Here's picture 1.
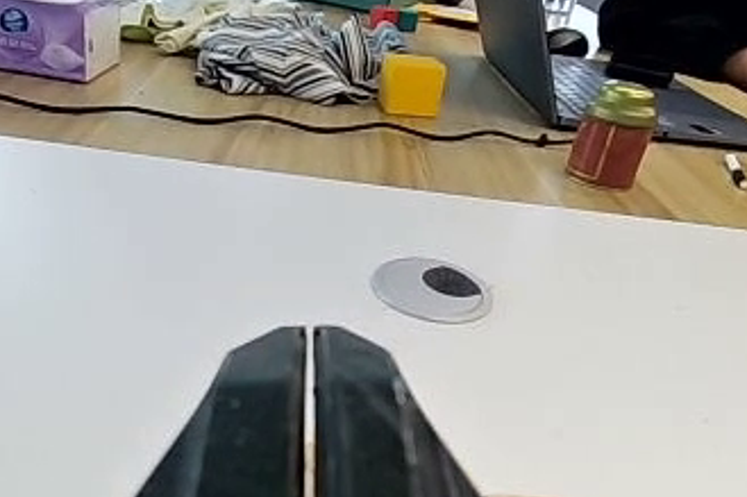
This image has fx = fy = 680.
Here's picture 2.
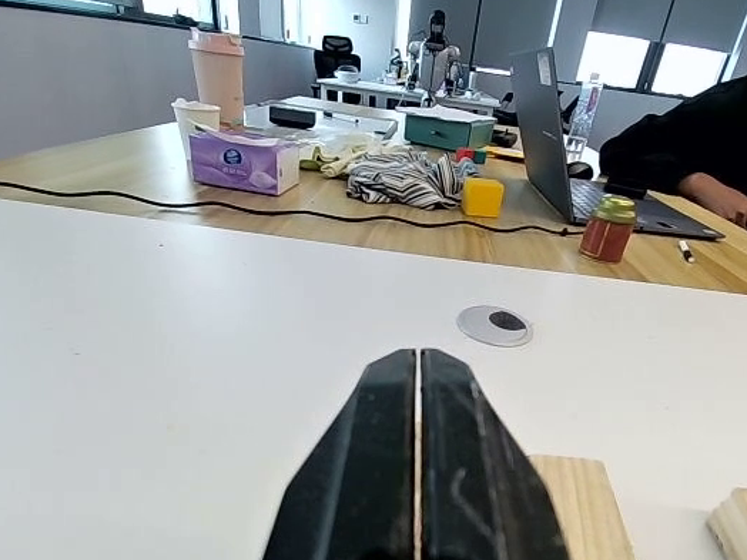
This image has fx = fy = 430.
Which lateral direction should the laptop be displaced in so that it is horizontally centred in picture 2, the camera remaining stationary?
Left

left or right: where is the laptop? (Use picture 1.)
Right

